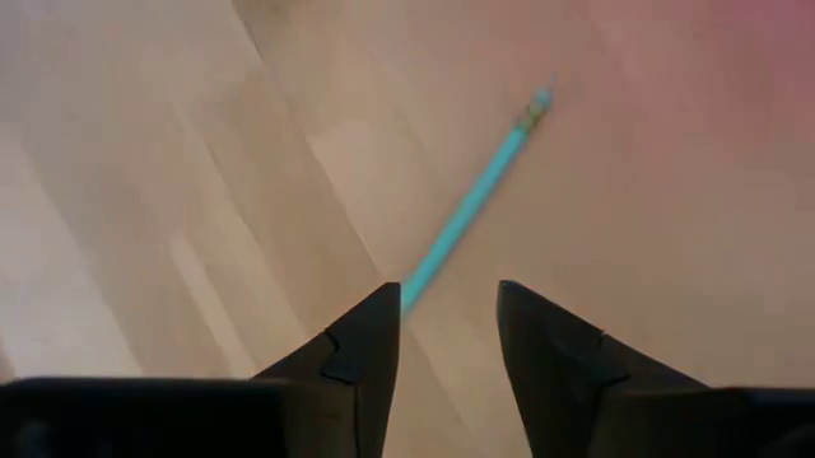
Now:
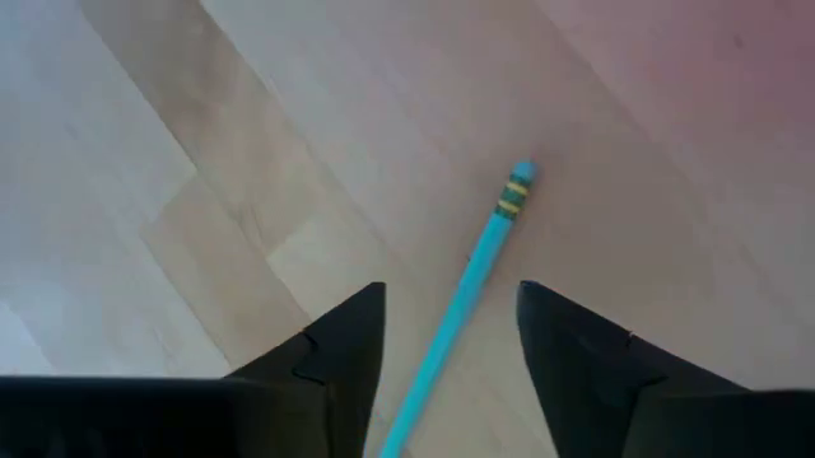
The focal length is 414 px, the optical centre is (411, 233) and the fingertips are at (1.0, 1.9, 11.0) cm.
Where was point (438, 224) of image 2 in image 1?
[465, 132]
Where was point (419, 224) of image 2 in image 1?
[450, 130]
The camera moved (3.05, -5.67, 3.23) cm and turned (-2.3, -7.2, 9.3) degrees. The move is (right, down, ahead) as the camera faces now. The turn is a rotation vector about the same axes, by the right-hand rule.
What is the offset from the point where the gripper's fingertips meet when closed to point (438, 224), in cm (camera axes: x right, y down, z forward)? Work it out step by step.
Match in image 1: (465, 132)
Lens distortion: small
Corrected for the turn = (465, 132) rotated by (2.3, 7.2, -9.3) degrees = (501, 100)
Parallax in y = 100 − 224 = -124 px
Pixels from centre = 100 − 233 = -133 px
Depth = (focal length × move down − pixels from centre × move ahead) ÷ parallax = (414 × (-5.67) − (-133) × 3.23) ÷ (-124) = (-2347.38 − (-429.59)) ÷ (-124) = -1917.79 ÷ (-124) = 15.5 cm
Right of the camera = (x − centre x) × depth ÷ focal length = (438 − 411) × 15.5 ÷ 414 = 1.0 cm
Down from the camera = (y − centre y) × depth ÷ focal length = (224 − 233) × 15.5 ÷ 414 = -0.3 cm
Offset = (right, down, depth) − fingertips = (1.0, -0.3, 15.5) − (1.0, 1.9, 11.0) = (0.0, -2.2, 4.5) cm
Would closing now pinch that exact spot? no
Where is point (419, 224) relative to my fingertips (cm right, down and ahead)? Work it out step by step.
Match in image 1: (450, 130)
Lens distortion: small
Corrected for the turn = (450, 130) rotated by (2.3, 7.2, -9.3) degrees = (485, 101)
Parallax in y = 101 − 224 = -123 px
Pixels from centre = 101 − 233 = -132 px
Depth = (focal length × move down − pixels from centre × move ahead) ÷ parallax = (414 × (-5.67) − (-132) × 3.23) ÷ (-123) = (-2347.38 − (-426.36)) ÷ (-123) = -1921.02 ÷ (-123) = 15.6 cm
Right of the camera = (x − centre x) × depth ÷ focal length = (419 − 411) × 15.6 ÷ 414 = 0.3 cm
Down from the camera = (y − centre y) × depth ÷ focal length = (224 − 233) × 15.6 ÷ 414 = -0.3 cm
Offset = (right, down, depth) − fingertips = (0.3, -0.3, 15.6) − (1.0, 1.9, 11.0) = (-0.7, -2.2, 4.6) cm
Would closing now pinch that exact spot? no
